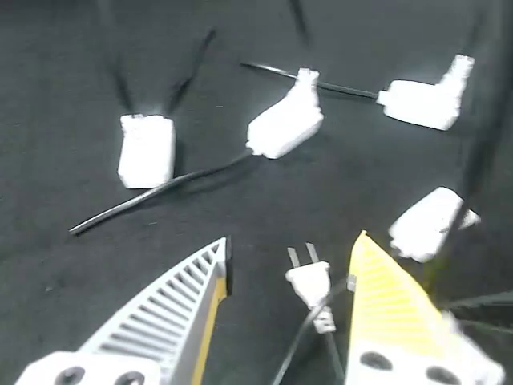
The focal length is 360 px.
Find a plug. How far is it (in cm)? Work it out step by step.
Pixel: (289, 122)
Endpoints: (257, 155), (316, 92)
Size in the image = √((316 - 257)² + (155 - 92)²) = 86 px
Real size ≈ 6.1 cm
Depth = focal length × real size / size in the image = 360 × 6.1 / 86 = 25.5 cm
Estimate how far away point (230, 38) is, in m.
0.344
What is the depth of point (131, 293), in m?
0.217
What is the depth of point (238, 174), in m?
0.266
